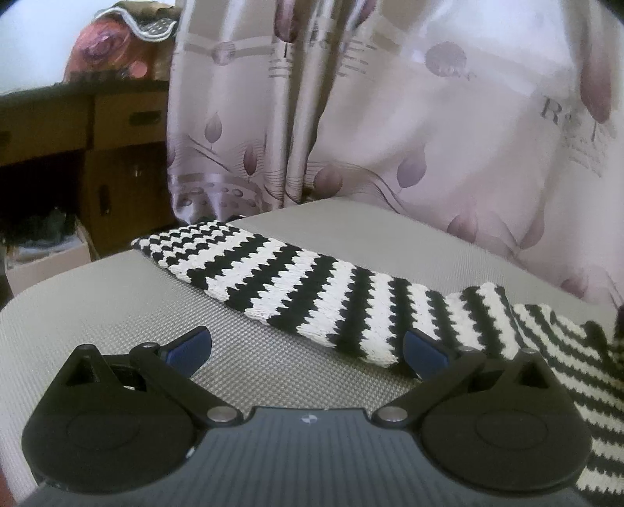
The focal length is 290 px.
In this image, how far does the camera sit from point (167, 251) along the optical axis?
269 mm

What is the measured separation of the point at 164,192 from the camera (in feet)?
2.562

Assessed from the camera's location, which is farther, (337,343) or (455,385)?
(337,343)

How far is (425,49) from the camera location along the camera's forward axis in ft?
1.229

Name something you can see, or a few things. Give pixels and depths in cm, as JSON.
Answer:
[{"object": "black-and-white striped knit", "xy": [296, 289], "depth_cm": 25.1}]

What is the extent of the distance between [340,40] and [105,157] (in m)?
0.625

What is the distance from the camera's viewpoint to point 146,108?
605mm

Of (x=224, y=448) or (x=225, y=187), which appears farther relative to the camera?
(x=225, y=187)

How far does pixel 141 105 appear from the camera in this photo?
0.590m

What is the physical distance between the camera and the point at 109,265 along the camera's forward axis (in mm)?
249

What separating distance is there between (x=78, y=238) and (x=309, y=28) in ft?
2.560

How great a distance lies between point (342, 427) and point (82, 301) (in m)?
0.247

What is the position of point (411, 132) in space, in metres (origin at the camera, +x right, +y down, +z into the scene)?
(0.192, -0.225, 0.464)

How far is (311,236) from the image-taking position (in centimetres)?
38.7

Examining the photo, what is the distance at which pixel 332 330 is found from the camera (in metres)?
0.206

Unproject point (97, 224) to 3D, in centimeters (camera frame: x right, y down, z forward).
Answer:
(-56.7, -8.9, 63.9)

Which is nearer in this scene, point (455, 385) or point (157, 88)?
point (455, 385)

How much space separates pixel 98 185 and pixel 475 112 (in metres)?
0.865
